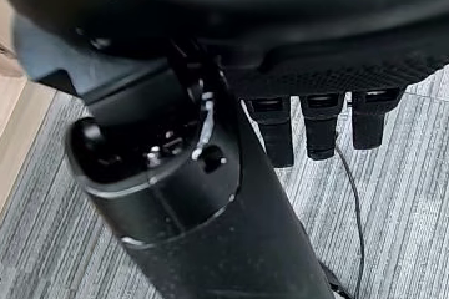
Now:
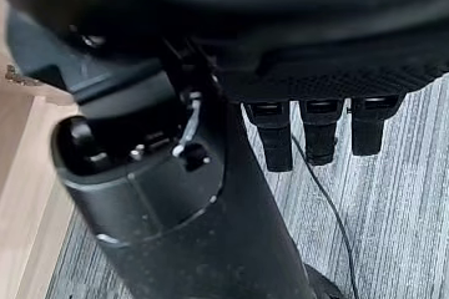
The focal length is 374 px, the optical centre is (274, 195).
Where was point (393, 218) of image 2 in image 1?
[338, 233]
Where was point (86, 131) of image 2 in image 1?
on the gripper
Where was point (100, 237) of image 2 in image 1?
on the gripper
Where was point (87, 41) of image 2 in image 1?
on the gripper
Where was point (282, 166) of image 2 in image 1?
on the gripper
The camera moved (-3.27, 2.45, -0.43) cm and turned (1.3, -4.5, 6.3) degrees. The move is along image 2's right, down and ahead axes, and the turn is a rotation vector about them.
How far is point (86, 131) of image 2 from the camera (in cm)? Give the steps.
Match in image 1: it moves with the camera, so can't triangulate
Depth by eye ≈ 7.6 cm
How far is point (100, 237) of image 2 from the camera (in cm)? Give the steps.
Match in image 1: it moves with the camera, so can't triangulate
Depth by eye ≈ 8.3 cm
